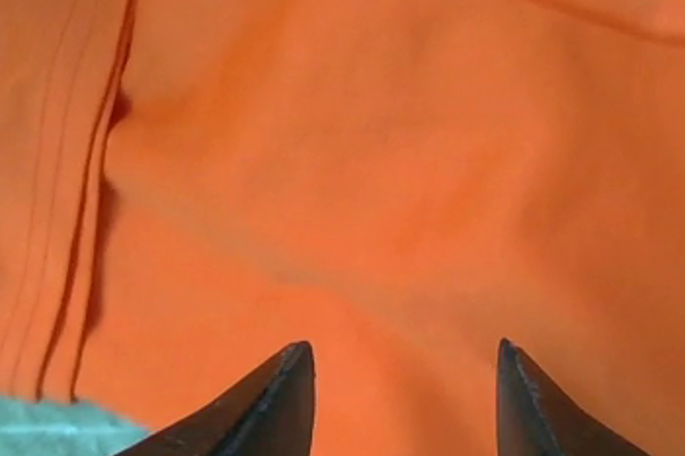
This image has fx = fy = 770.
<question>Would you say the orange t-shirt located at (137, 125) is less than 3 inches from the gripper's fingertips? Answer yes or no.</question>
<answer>no</answer>
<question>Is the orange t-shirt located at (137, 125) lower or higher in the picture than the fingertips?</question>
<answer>higher</answer>
